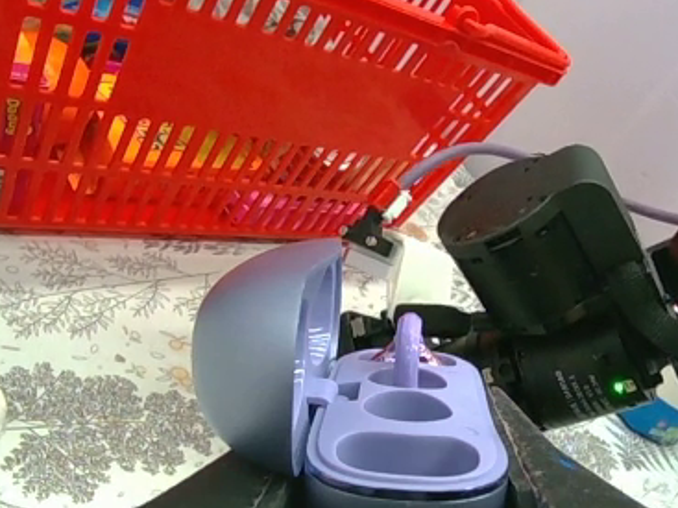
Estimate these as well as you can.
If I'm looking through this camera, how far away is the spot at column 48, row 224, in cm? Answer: 48.7 cm
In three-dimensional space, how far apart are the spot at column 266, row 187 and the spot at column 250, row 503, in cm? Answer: 47.7 cm
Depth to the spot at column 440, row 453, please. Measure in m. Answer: 0.096 m
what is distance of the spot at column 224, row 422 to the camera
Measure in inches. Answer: 3.5 in
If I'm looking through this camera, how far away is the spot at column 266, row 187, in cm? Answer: 55.4 cm
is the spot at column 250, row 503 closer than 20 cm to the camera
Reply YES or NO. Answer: YES
